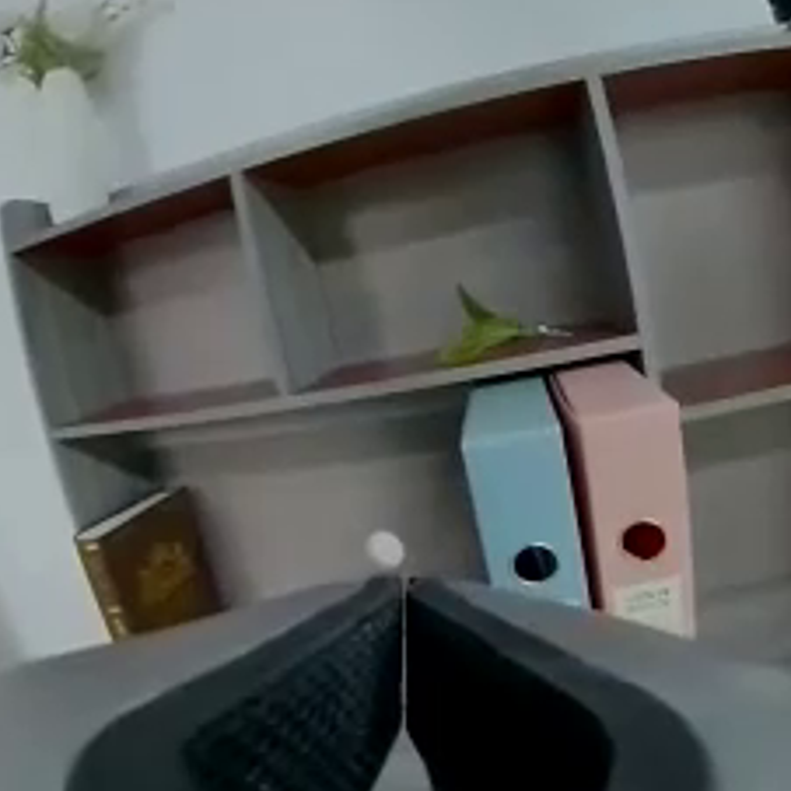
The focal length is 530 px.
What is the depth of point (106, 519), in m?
0.559
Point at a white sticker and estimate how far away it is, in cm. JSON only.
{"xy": [652, 603], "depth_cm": 29.5}
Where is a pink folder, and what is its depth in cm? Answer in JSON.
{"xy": [621, 425], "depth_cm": 28.8}
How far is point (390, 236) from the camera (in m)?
0.566
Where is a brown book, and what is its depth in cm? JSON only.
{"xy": [145, 568], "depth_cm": 55.4}
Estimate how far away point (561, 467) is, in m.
0.295
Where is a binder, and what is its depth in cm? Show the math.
Location: (512, 435)
Endpoints: (475, 507), (572, 489)
Size in pixels = sqrt((572 - 475)**2 + (507 - 489)**2) = 99 px
Real size ~ 5.8 cm
Distance from the camera = focal length * real size / size in pixels = 530 * 5.8 / 99 = 31.1 cm
